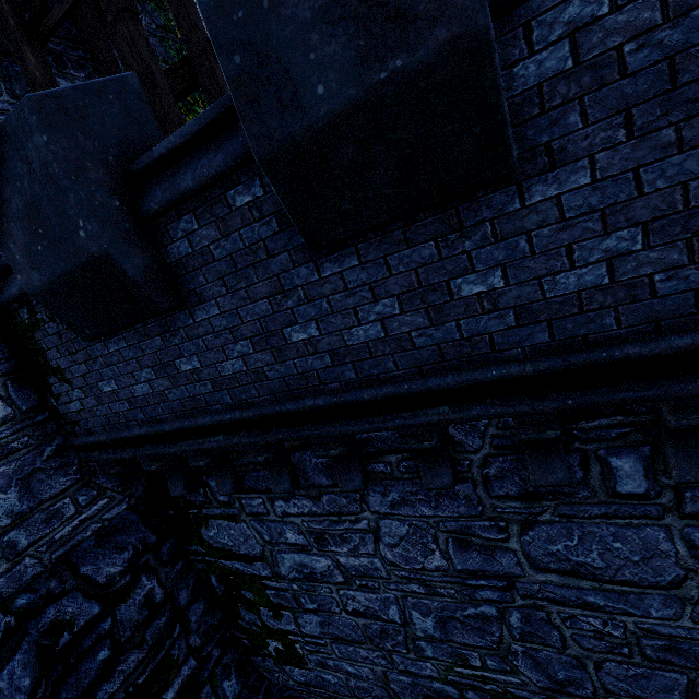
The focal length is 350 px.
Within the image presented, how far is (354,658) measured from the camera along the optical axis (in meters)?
5.56

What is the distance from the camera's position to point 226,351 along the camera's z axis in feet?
11.4

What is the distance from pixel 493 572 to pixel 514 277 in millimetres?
3432

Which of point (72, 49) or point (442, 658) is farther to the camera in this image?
point (72, 49)

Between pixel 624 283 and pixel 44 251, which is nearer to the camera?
pixel 624 283

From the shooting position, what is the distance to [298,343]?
313cm

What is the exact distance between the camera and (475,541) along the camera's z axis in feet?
12.6

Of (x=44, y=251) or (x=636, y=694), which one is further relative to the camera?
(x=636, y=694)

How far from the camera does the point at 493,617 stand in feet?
13.7

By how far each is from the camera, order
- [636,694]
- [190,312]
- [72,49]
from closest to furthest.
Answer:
[190,312], [636,694], [72,49]

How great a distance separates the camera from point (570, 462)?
3.15 metres

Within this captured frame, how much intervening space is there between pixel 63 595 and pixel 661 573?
7.18 m

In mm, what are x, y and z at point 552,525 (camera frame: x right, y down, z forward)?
(1999, 1741, 3449)

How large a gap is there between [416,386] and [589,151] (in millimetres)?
1824

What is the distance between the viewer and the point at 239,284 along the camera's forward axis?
3.13m

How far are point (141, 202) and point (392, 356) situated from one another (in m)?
2.65

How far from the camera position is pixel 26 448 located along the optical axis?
495cm

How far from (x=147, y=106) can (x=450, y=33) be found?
3341 mm

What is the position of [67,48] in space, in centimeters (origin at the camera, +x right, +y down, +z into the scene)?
(-512, -545, 634)

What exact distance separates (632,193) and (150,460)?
19.0 ft

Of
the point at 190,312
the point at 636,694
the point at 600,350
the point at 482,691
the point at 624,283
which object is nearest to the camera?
the point at 624,283

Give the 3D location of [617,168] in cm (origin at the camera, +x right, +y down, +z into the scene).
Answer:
(149, -100, 194)

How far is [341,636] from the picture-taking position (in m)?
5.47
